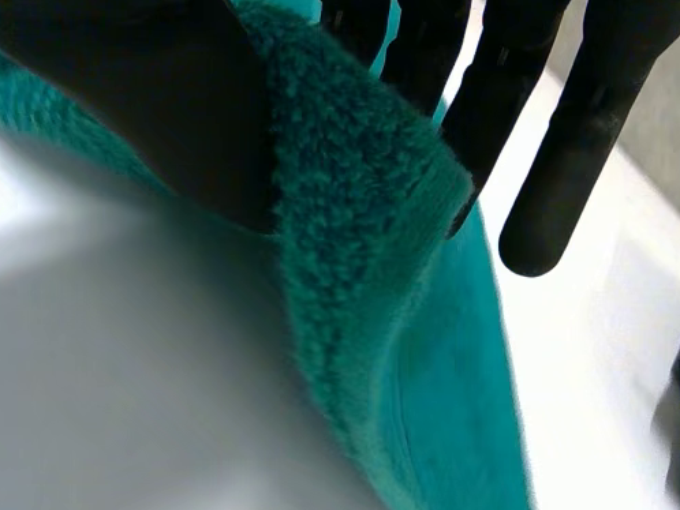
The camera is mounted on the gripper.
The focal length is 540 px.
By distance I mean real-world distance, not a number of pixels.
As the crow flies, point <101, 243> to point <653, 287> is 35.8 cm.
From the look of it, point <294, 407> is 15.1 cm from the camera.
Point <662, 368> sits 29.5 cm from the camera.
